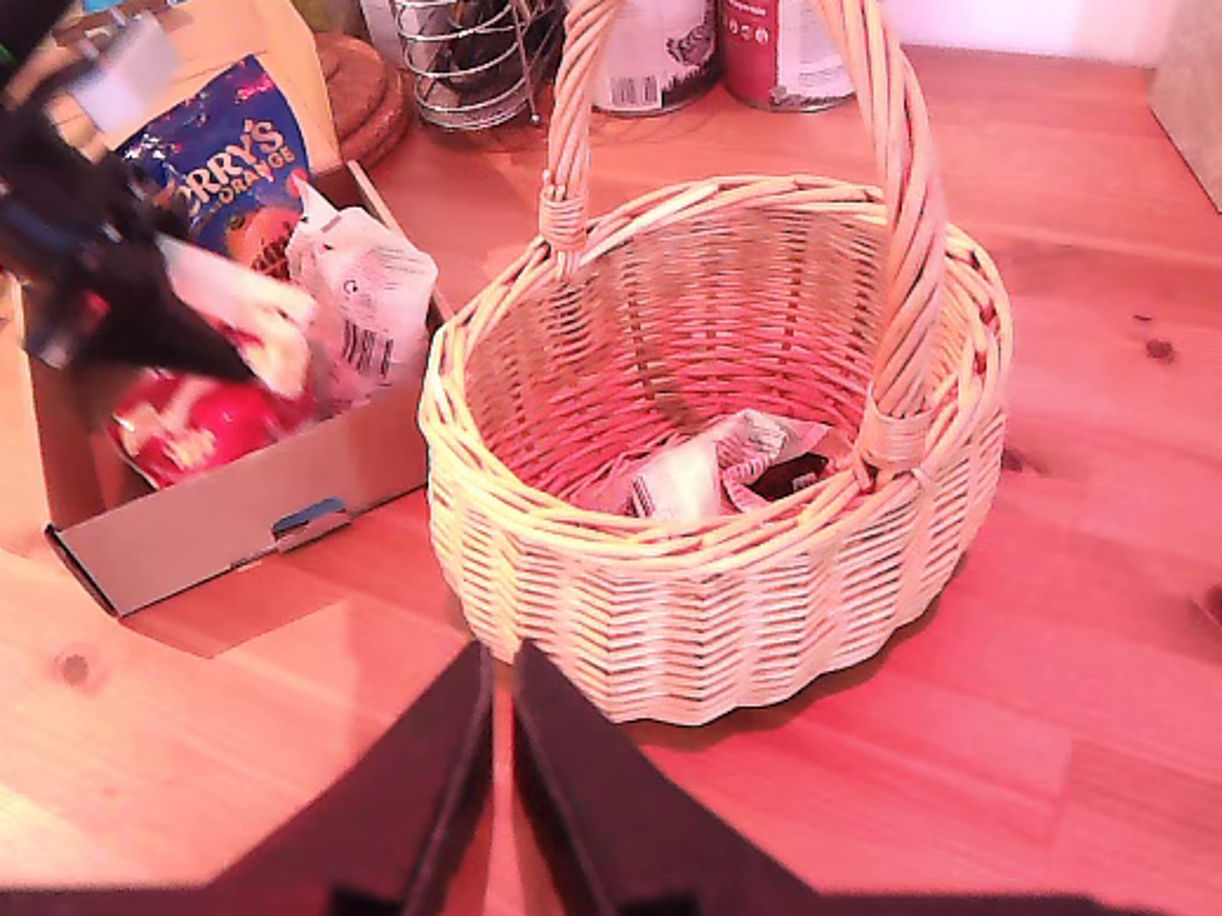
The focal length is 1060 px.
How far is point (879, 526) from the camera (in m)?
0.343
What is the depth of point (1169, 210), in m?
0.548
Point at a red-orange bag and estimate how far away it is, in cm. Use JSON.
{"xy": [198, 422], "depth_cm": 49.7}
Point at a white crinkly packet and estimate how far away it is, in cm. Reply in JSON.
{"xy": [370, 293], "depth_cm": 49.1}
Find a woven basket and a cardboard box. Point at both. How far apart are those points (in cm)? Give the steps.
Woven basket: pixel (705, 613), depth ≈ 34.0 cm
Cardboard box: pixel (246, 519), depth ≈ 48.8 cm
Difference across the image ≈ 18.1 cm
Depth difference = 48.8 - 34.0 = 14.8 cm
Straight-line distance = √(difference across the image² + depth difference²) = √(18.1² + 14.8²) = 23.4 cm
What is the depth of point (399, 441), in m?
0.490
